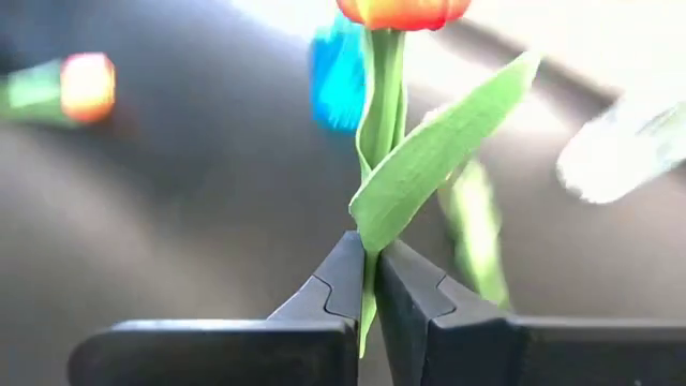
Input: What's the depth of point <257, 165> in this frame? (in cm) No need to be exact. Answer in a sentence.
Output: Point <257, 165> sits 31 cm from the camera.
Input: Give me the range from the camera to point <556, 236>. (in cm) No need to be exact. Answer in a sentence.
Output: Point <556, 236> has a depth from the camera of 29 cm.
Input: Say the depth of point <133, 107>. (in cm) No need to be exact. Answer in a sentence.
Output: The estimated depth of point <133, 107> from the camera is 33 cm.
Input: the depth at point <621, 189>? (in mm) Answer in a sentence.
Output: Point <621, 189> sits 306 mm from the camera.
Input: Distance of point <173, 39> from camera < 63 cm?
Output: Yes
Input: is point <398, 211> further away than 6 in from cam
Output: No
